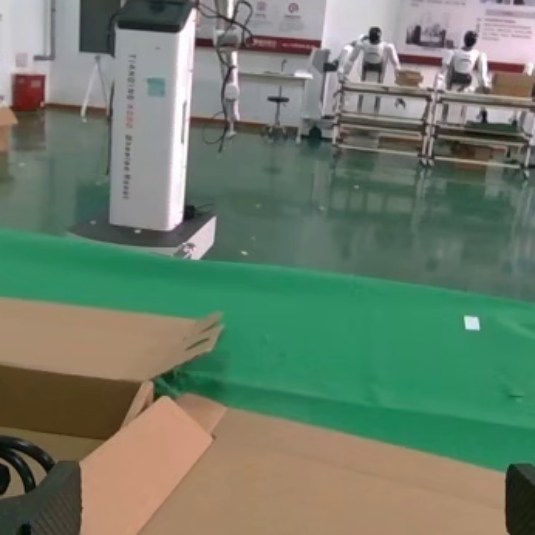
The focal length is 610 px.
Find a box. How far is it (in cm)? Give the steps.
Pixel: (507, 84)
Opposite edges: (494, 82), (532, 87)
Size in the image = √((532 − 494)² + (87 − 82)²) = 38 px
Physical size ≈ 35.2 cm
Distance from the camera = focal length × physical size / size in the image = 610 × 35.2 / 38 = 565.1 cm
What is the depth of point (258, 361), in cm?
58.4
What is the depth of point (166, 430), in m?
0.400
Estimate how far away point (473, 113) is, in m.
5.946
